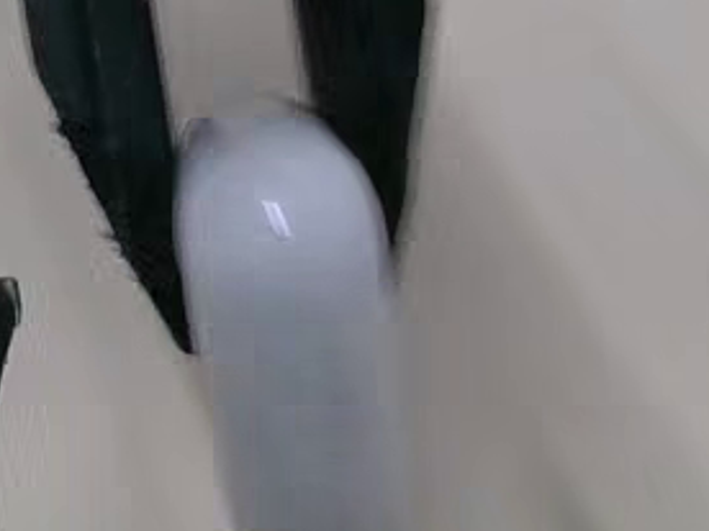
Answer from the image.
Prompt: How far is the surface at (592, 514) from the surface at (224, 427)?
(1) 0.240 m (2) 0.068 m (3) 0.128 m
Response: (3)

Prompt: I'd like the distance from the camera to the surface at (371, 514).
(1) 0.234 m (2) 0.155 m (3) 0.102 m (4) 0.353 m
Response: (3)

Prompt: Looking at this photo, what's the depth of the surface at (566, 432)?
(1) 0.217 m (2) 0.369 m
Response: (1)

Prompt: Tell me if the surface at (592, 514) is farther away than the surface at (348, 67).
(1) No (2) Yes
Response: (2)

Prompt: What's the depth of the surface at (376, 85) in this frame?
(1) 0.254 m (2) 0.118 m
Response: (2)

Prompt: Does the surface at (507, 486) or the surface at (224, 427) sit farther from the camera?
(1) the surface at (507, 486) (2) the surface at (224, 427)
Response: (1)

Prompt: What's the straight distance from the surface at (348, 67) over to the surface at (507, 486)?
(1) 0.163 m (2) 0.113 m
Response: (2)

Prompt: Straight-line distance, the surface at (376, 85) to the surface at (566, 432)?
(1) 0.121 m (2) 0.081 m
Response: (1)

